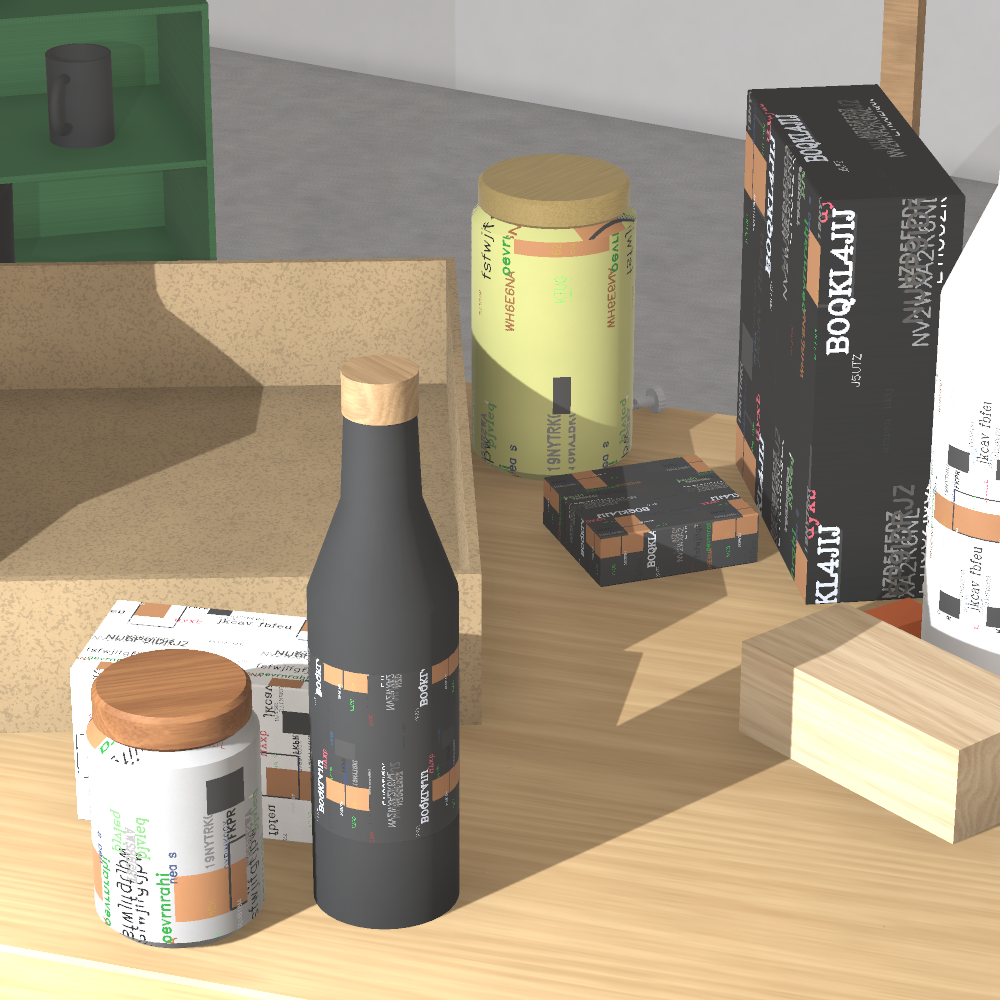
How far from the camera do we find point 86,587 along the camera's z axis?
1.525 meters

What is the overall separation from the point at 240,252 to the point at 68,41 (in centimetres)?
103.2

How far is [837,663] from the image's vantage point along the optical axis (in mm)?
1518

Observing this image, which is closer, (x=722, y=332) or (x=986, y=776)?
(x=986, y=776)

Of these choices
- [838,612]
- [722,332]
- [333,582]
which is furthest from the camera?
[722,332]

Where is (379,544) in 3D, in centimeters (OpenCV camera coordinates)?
(-4.6, 1.7, 134.2)

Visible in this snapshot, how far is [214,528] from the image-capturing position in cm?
174.4

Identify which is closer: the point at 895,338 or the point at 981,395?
the point at 981,395

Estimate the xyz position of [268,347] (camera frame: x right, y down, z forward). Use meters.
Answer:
(-0.127, -0.084, 1.906)

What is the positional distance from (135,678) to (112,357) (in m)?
0.556

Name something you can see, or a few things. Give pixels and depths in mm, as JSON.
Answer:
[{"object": "box", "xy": [650, 520], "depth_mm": 1697}, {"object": "bottle", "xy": [383, 672], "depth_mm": 1353}]

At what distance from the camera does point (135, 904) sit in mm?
1376

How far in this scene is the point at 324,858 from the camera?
55.18 inches

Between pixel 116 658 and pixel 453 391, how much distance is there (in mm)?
362

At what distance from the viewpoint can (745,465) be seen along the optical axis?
1.799m

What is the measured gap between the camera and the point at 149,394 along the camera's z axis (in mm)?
1904

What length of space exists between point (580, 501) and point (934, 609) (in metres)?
0.217

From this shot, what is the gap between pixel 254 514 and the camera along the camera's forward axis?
5.774 ft
